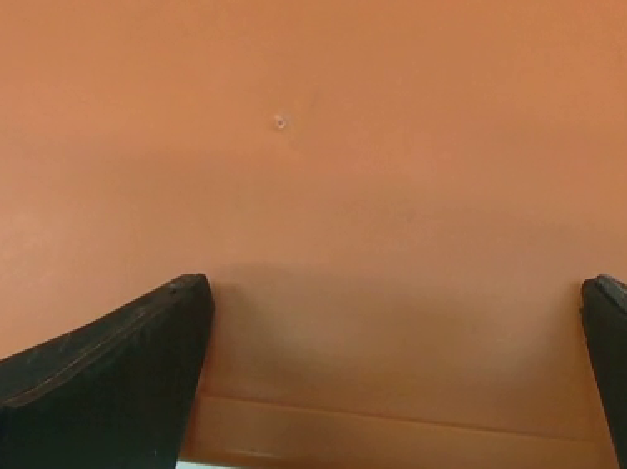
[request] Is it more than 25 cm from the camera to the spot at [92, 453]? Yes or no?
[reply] no
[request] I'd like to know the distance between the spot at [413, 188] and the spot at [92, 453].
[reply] 8.8 cm
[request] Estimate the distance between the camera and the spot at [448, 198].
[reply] 15.4 cm
